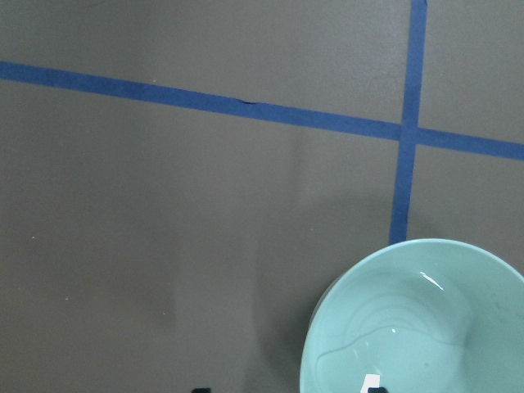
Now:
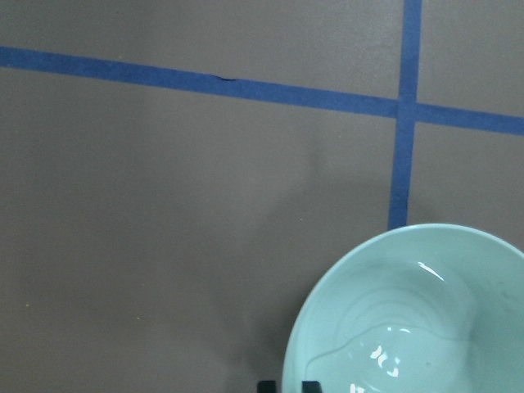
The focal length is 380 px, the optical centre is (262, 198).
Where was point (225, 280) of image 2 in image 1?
[242, 282]
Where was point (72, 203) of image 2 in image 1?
[109, 209]
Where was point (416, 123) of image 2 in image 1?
[417, 145]
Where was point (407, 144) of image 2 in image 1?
[408, 164]
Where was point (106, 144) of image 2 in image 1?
[140, 158]
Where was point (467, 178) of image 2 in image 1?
[462, 196]
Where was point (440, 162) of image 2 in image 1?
[437, 181]
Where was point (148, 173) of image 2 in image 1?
[176, 185]
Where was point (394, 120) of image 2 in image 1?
[397, 142]
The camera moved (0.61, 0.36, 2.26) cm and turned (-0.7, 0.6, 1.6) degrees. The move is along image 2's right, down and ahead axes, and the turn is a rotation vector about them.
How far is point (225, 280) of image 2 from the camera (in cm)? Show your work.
Match in image 1: (242, 282)
Lens distortion: small
With the camera's turn undone = (242, 282) rotated by (0.7, -0.6, -1.6) degrees = (240, 278)
Shift in x = 240 - 225 = 15 px
Pixels from centre = 240 - 262 = -22 px
Depth = (focal length * move right - pixels from centre * move ahead) / shift = (380 * 0.61 - (-22) * 2.26) / 15 = (231.8 - (-49.72)) / 15 = 281.52 / 15 = 18.8 cm
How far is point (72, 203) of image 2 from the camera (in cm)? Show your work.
Match in image 1: (109, 209)
Lens distortion: small
With the camera's turn undone = (109, 209) rotated by (0.7, -0.6, -1.6) degrees = (105, 209)
Shift in x = 105 - 72 = 33 px
Pixels from centre = 105 - 262 = -157 px
Depth = (focal length * move right - pixels from centre * move ahead) / shift = (380 * 0.61 - (-157) * 2.26) / 33 = (231.8 - (-354.82)) / 33 = 586.62 / 33 = 17.8 cm
